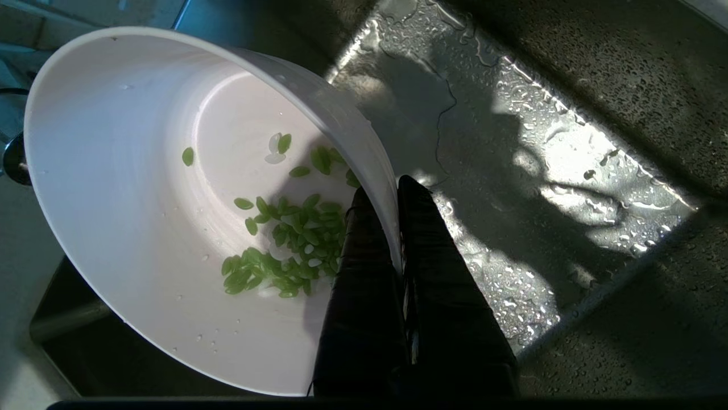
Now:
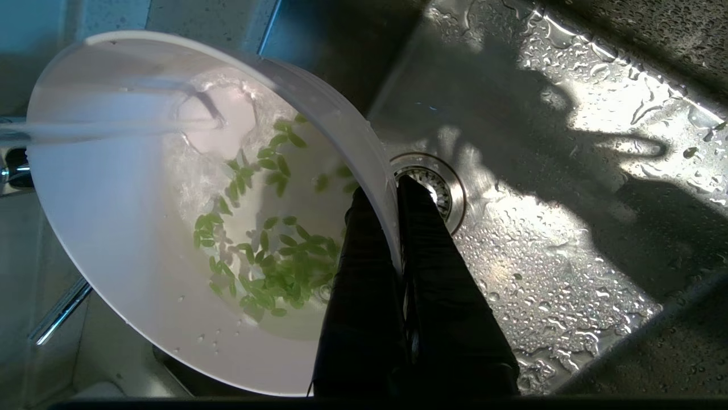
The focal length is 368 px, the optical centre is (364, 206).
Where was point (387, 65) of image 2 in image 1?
[328, 61]
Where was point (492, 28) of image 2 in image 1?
[428, 39]
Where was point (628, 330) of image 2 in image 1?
[529, 340]
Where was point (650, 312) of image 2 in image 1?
[550, 323]
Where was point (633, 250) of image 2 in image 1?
[538, 262]
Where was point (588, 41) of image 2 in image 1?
[510, 62]
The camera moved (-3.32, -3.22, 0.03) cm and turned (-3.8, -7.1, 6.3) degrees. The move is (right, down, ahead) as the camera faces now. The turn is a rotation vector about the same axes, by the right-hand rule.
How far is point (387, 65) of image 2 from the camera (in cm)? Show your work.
In image 1: (328, 61)
Lens distortion: small
Without the rotation = (328, 61) rotated by (3.8, 7.1, -6.3) degrees = (356, 36)
Disparity in x = 356 - 387 = -31 px
Pixels from centre = 356 - 364 = -8 px
Depth = (focal length * move right - pixels from centre * move ahead) / disparity = (368 * (-3.32) - (-8) * 0.03) / (-31) = (-1221.76 - (-0.24)) / (-31) = -1221.52 / (-31) = 39.4 cm
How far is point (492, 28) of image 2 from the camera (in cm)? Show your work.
In image 1: (428, 39)
Lens distortion: small
Without the rotation = (428, 39) rotated by (3.8, 7.1, -6.3) degrees = (458, -6)
Disparity in x = 458 - 492 = -34 px
Pixels from centre = 458 - 364 = 94 px
Depth = (focal length * move right - pixels from centre * move ahead) / disparity = (368 * (-3.32) - 94 * 0.03) / (-34) = (-1221.76 - 2.82) / (-34) = -1224.58 / (-34) = 36.0 cm
